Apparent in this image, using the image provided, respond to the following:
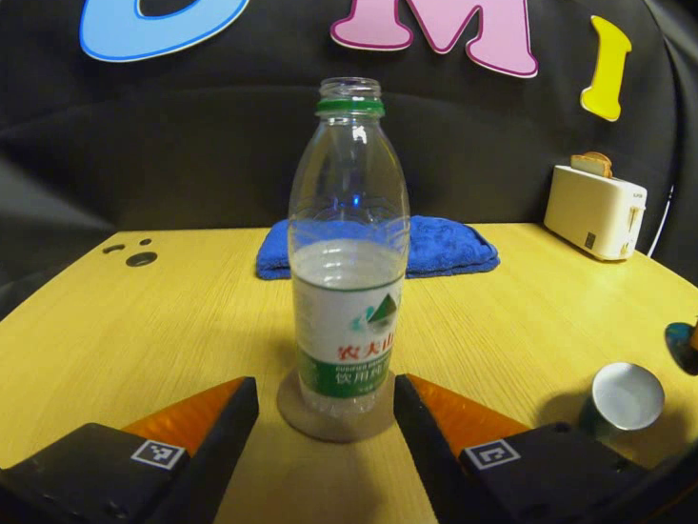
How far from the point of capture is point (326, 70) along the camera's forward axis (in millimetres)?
344

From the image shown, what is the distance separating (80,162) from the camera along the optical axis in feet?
1.114

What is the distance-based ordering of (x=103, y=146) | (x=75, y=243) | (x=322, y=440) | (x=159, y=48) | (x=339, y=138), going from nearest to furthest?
(x=339, y=138) → (x=322, y=440) → (x=159, y=48) → (x=103, y=146) → (x=75, y=243)

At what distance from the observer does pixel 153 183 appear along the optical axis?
41.2 centimetres

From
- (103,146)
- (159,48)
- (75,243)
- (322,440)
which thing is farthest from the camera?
(75,243)

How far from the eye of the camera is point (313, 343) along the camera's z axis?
0.500 feet

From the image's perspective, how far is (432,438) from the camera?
92 mm

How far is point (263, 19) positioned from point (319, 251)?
39.3 cm

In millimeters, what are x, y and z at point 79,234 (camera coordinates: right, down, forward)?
(-513, -48, 420)

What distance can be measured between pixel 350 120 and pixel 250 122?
0.340 metres

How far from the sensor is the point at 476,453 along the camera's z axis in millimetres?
73

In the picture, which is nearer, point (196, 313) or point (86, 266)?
point (196, 313)

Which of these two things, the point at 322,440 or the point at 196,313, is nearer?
the point at 322,440

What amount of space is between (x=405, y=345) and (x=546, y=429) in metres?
0.191

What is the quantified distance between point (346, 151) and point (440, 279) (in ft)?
0.999

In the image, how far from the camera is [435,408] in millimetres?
115

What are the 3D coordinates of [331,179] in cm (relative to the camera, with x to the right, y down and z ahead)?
(-0.7, -3.7, 11.8)

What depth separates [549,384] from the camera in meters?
0.207

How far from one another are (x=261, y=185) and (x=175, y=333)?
29.4 cm

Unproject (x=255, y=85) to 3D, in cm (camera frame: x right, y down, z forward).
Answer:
(-12.4, -27.0, 34.1)

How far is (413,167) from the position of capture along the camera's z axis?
478 mm

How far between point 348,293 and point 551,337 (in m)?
0.264

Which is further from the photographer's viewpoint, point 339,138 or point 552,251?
point 552,251
